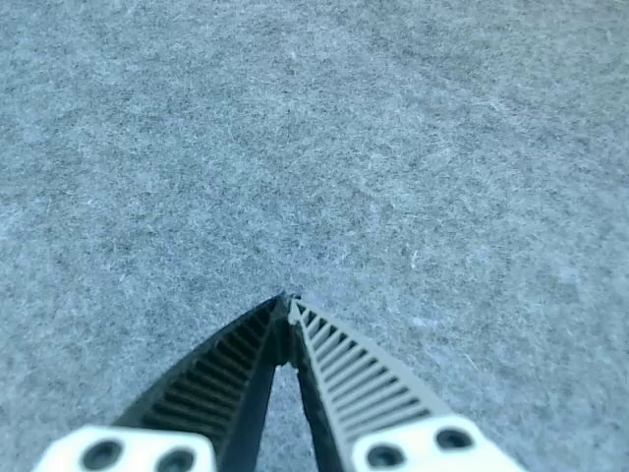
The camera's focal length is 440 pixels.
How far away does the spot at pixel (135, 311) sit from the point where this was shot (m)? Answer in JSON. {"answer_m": 0.160}
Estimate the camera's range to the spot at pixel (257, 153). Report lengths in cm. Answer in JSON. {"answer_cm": 17.9}
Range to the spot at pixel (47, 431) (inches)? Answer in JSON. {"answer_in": 5.8}
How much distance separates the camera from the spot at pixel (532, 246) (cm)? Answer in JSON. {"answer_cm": 15.9}
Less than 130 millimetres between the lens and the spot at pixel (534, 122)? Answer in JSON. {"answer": false}
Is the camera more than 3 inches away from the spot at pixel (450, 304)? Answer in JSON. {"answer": true}
